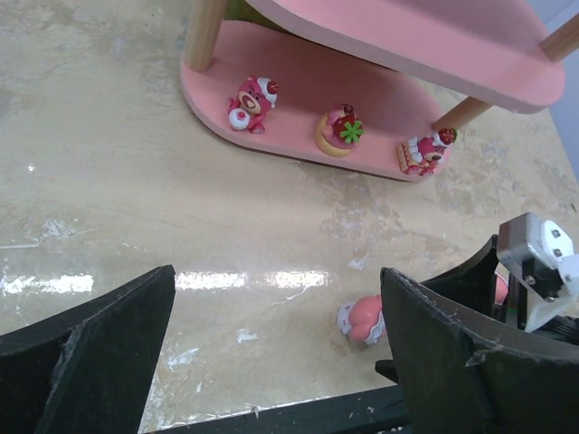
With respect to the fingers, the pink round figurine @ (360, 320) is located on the right.
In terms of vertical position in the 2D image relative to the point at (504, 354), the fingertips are further up.
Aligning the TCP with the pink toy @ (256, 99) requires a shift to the left.
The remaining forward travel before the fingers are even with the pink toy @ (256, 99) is 24.8 cm.
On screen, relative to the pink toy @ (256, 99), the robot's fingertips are lower.
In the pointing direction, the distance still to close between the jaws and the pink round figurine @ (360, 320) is 7.9 cm.
